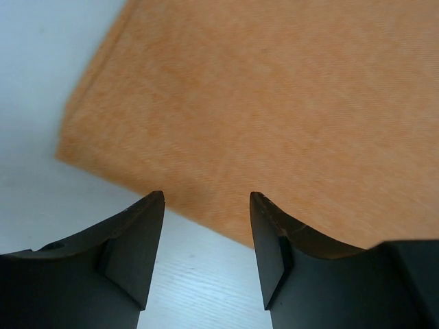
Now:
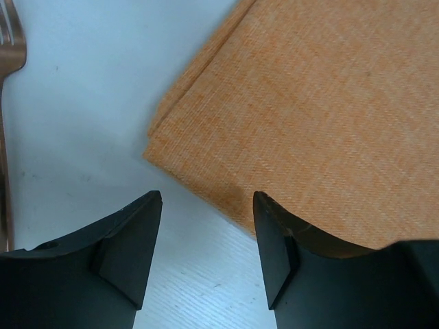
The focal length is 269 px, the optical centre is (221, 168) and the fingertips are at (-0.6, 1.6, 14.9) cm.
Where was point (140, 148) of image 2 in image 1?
[51, 148]
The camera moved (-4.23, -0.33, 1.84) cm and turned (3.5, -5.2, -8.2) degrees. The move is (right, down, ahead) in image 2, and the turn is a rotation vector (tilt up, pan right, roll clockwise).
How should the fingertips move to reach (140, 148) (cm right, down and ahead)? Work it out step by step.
Match in image 1: (51, 148)
Lens distortion: small
Without the rotation = (51, 148) rotated by (-3.5, 5.2, 8.2) degrees = (87, 144)
Shift in x = 87 - 140 = -53 px
Pixels from centre = 87 - 221 = -134 px
Depth = (focal length × move right - pixels from centre × move ahead) / shift = (269 × (-4.23) - (-134) × 1.84) / (-53) = (-1137.87 - (-246.56)) / (-53) = -891.31 / (-53) = 16.8 cm
Right of the camera = (x - centre x) × depth / focal length = (140 - 221) × 16.8 / 269 = -5.1 cm
Down from the camera = (y - centre y) × depth / focal length = (148 - 168) × 16.8 / 269 = -1.2 cm
Offset = (right, down, depth) - fingertips = (-5.1, -1.2, 16.8) - (-0.6, 1.6, 14.9) = (-4.5, -2.8, 1.9) cm
Between the fingers? no
